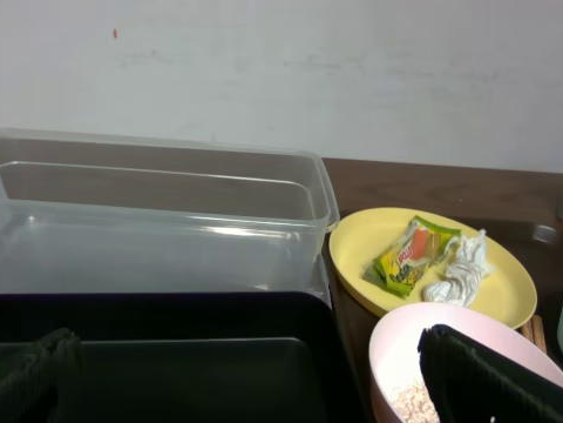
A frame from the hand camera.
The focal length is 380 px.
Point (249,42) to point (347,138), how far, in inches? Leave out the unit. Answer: 8.1
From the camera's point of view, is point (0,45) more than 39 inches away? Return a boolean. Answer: False
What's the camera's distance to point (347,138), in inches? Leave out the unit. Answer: 24.0
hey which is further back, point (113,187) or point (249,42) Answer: point (249,42)
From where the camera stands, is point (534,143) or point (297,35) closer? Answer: point (297,35)
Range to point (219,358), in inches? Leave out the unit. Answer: 10.9
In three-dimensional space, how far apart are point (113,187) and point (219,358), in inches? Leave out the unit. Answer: 8.5
